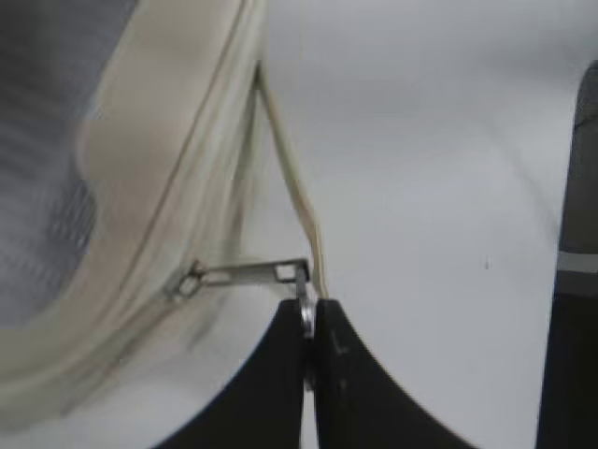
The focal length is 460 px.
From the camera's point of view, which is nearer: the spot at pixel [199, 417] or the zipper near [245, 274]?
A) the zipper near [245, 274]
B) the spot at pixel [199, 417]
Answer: B
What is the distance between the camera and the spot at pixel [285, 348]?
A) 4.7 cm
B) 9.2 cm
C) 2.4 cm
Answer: B
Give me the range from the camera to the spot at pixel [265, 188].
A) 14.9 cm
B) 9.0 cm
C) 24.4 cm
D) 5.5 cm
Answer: C
